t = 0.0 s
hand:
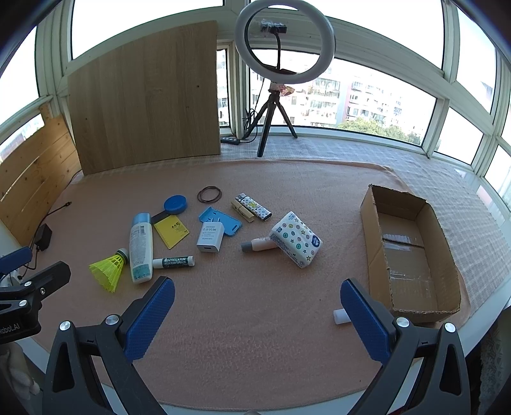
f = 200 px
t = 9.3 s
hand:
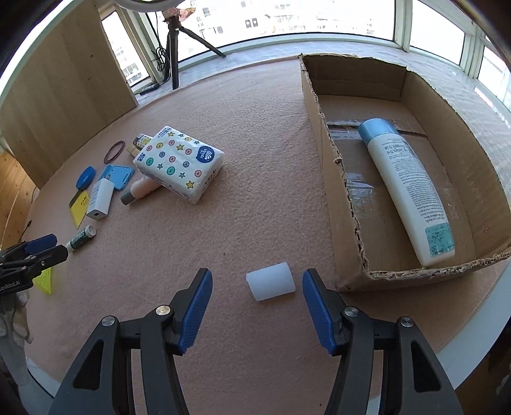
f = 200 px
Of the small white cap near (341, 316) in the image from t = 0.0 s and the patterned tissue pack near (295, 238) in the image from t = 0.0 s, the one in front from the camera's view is the small white cap.
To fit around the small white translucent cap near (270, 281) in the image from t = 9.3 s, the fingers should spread 29 mm.
